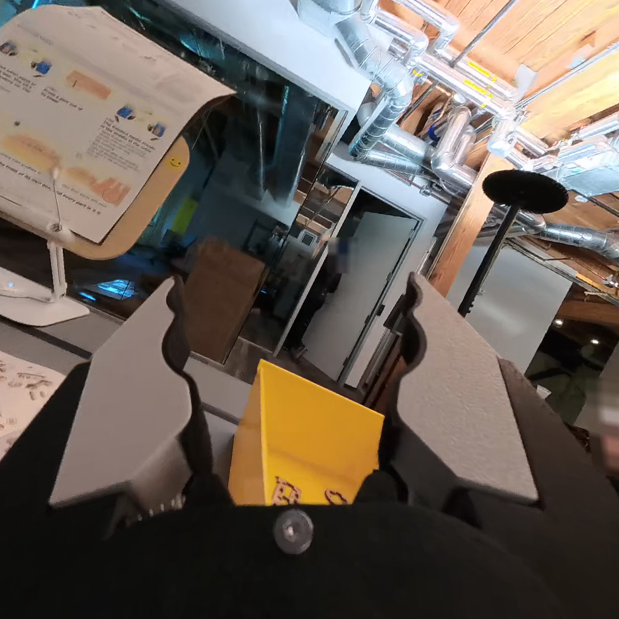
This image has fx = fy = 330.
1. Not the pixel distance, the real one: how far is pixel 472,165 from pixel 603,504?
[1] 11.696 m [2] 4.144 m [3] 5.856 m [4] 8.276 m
2
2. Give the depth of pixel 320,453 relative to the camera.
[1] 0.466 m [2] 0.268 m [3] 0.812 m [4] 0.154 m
1
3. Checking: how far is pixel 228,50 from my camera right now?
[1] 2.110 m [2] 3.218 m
2
